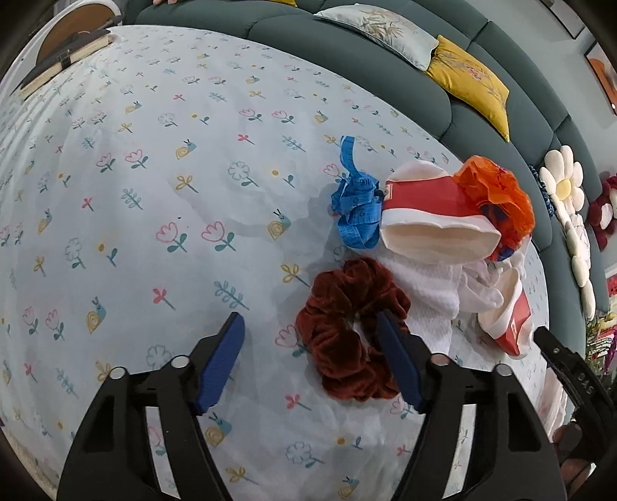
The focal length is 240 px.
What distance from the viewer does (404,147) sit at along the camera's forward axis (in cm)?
24.9

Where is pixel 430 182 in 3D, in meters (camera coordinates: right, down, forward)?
(0.097, -0.055, 0.168)

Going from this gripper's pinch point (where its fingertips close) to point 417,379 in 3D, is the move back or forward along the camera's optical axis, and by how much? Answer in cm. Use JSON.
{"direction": "back", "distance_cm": 6.3}

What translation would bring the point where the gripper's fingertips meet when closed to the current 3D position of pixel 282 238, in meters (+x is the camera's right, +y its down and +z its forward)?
(-0.017, -0.042, 0.022)

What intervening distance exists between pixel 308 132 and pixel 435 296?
0.17 m

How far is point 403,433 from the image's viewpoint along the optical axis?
12.4 cm

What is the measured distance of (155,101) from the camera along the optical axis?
161 mm

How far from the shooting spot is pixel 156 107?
0.519ft

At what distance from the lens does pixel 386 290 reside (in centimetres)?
13.5

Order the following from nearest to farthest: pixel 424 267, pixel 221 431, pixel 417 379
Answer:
pixel 417 379 → pixel 221 431 → pixel 424 267

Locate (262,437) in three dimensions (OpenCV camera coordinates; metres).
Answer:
(-0.027, 0.106, 0.102)

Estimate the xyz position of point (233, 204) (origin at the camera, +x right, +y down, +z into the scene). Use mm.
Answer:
(-50, -30, 150)

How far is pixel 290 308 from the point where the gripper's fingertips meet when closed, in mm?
13

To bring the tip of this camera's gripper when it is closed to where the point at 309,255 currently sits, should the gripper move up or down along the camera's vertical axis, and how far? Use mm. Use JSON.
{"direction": "up", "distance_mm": 32}

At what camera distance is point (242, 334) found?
0.11m

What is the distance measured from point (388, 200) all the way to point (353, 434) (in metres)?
0.16

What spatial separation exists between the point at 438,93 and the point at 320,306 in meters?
0.81

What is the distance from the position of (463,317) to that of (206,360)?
21.2 centimetres

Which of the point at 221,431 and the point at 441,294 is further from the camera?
the point at 441,294

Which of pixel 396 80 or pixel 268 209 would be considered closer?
pixel 268 209

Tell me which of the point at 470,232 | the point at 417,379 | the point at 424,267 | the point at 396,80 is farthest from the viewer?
the point at 396,80

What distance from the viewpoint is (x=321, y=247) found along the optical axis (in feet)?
0.52

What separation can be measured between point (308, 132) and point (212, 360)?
0.20 meters

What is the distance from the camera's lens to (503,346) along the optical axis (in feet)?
0.53

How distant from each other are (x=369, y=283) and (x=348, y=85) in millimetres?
284

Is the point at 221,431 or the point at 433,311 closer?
the point at 221,431

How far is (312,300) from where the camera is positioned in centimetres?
13.0
